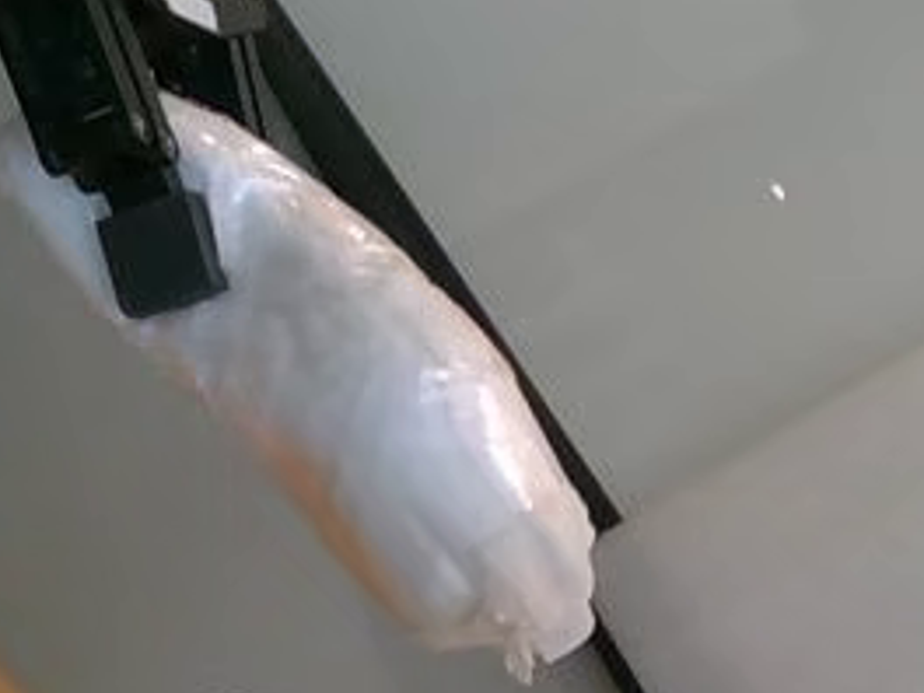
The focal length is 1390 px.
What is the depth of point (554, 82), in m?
1.226
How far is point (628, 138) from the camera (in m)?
1.132
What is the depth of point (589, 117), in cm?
117.0
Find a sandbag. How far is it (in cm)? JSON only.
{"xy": [376, 393], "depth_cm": 23.5}
